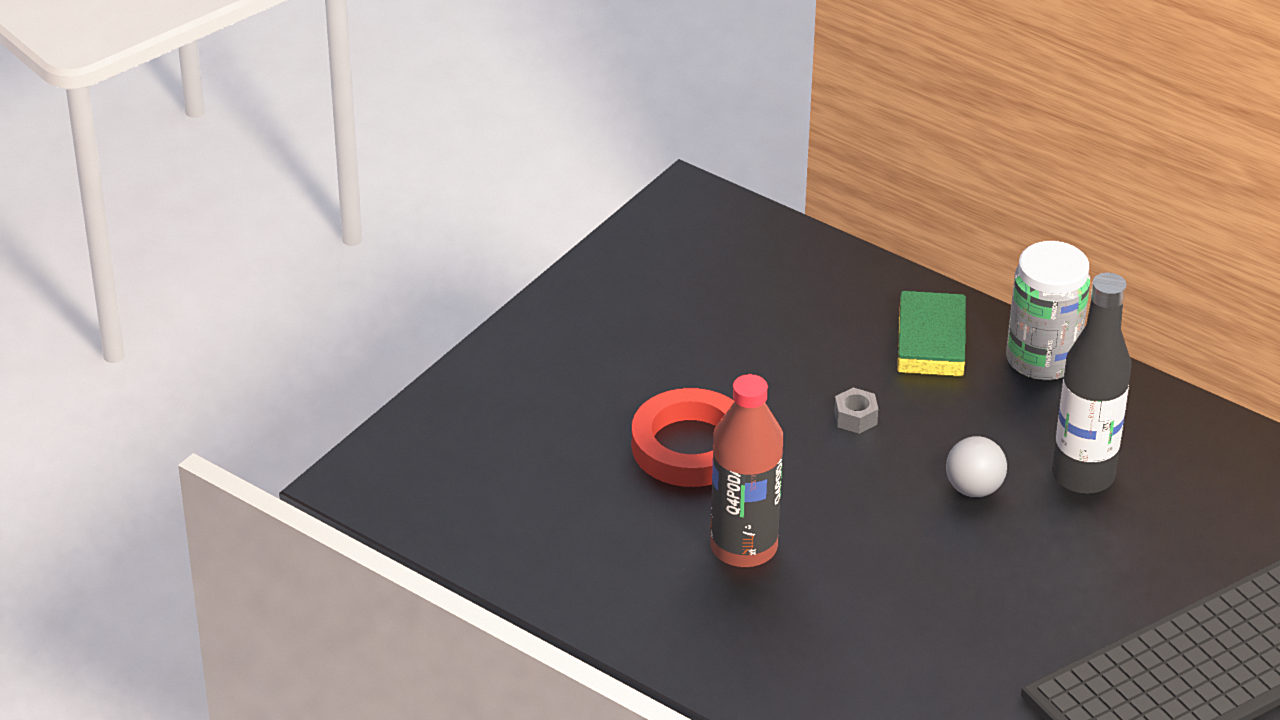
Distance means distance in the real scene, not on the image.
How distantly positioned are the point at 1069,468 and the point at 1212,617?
0.21m

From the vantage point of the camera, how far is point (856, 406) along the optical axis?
298.4 centimetres

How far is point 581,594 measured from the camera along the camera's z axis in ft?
9.16

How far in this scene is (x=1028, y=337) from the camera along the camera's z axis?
2988mm

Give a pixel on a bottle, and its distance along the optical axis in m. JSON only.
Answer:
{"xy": [1094, 394], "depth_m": 2.820}

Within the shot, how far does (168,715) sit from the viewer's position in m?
3.51

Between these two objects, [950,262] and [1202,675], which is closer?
[1202,675]

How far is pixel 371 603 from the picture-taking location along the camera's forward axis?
2.69 meters

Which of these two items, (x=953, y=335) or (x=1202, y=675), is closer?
(x=1202, y=675)

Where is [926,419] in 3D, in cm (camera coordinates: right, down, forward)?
(27.7, 5.8, 297.7)

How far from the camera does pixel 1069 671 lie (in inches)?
106.34

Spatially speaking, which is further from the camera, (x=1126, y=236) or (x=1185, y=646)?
(x=1126, y=236)

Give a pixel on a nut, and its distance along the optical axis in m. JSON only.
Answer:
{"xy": [858, 417], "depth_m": 2.948}

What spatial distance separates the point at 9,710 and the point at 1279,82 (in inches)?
62.09

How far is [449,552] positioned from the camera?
2.83 m

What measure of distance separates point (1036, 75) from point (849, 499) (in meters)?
0.64

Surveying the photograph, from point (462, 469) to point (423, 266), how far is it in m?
1.24

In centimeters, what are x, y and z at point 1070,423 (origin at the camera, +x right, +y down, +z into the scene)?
(39.9, 5.9, 285.5)

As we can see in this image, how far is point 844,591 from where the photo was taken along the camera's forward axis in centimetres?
279.8
